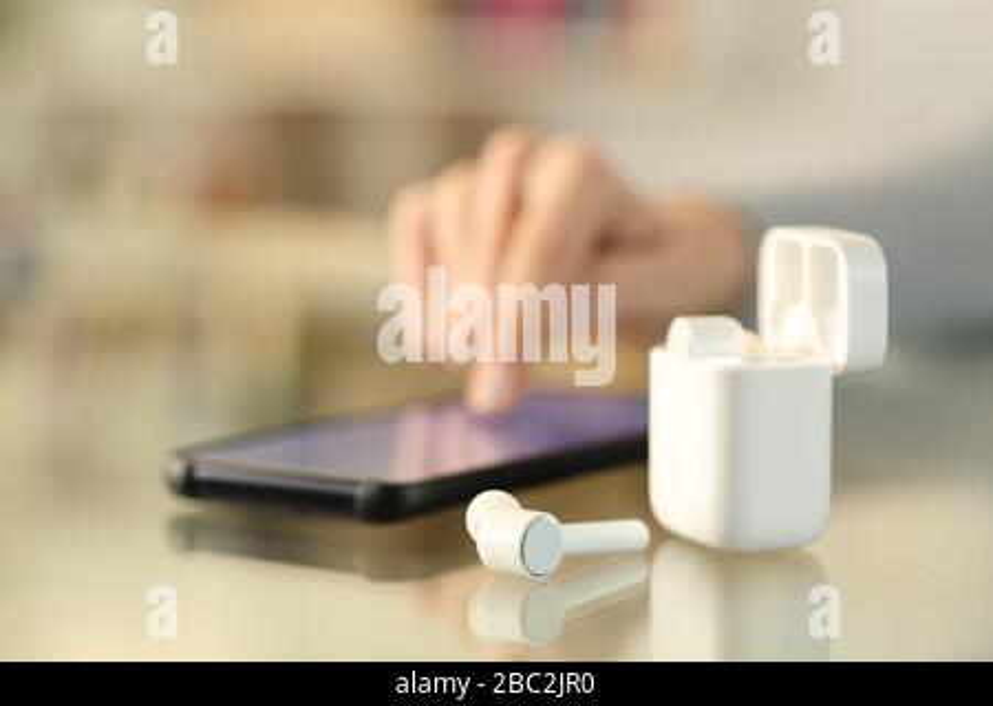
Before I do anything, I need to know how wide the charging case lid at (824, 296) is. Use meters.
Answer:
0.039
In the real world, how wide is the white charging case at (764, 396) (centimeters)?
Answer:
4.2
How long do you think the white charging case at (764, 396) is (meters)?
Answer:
0.077
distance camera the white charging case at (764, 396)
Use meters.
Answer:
0.514
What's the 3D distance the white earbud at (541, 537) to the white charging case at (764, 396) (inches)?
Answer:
2.3
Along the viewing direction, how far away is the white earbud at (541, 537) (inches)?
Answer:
20.0
